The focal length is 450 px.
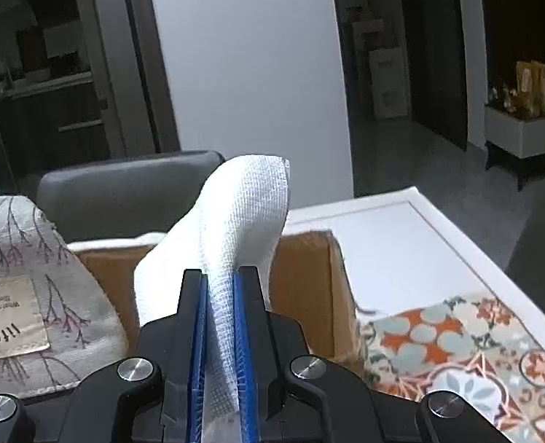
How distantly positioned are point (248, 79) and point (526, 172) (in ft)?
5.598

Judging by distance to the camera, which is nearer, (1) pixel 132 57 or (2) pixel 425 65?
(1) pixel 132 57

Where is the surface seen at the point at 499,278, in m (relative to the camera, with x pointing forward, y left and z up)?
(0.483, -0.269, -0.074)

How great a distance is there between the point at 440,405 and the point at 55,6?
12.481 feet

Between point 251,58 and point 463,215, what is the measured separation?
1326mm

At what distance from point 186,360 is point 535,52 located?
2.835 meters

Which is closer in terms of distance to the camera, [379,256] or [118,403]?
[118,403]

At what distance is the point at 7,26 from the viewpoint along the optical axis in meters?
2.983

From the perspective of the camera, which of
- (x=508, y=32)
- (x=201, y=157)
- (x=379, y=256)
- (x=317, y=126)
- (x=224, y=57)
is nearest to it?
(x=379, y=256)

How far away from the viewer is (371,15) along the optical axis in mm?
3429

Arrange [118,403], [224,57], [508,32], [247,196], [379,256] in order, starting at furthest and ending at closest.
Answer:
1. [508,32]
2. [224,57]
3. [379,256]
4. [247,196]
5. [118,403]

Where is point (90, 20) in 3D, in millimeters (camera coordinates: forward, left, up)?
(1475, 680, 755)

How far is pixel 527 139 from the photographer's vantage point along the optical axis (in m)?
2.025

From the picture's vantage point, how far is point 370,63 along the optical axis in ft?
10.921

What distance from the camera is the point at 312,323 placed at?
39.3cm

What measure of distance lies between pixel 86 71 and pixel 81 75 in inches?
2.33

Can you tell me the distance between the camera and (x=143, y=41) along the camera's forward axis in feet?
4.335

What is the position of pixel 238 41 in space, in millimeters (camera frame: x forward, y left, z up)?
(1351, 101, 573)

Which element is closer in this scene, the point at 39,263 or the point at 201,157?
the point at 39,263

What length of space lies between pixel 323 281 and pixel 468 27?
2564mm

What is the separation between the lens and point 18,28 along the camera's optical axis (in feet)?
9.890

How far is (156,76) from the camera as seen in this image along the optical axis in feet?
4.521

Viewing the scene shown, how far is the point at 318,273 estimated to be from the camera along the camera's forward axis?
0.368 m
